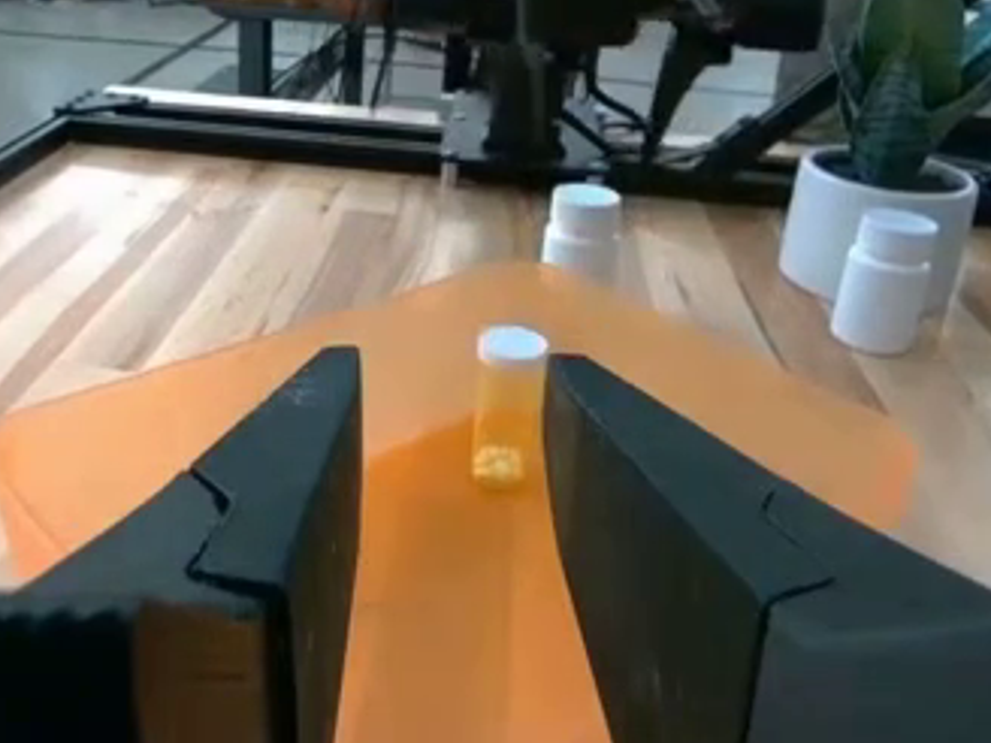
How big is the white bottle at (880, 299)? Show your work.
True size ≈ 7.8 cm
Opposite edges: (867, 353), (902, 212)
Apparent size = √((902 − 867)² + (353 − 212)²) = 145 px
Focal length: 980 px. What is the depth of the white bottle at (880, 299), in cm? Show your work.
Distance = focal length × true size / apparent size = 980 × 7.8 / 145 = 52.7 cm
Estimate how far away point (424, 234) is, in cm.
66.0
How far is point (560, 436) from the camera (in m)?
0.097
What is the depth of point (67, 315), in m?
0.530
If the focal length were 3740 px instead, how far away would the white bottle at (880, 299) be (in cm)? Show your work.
Distance = focal length × true size / apparent size = 3740 × 7.8 / 145 = 201.2 cm
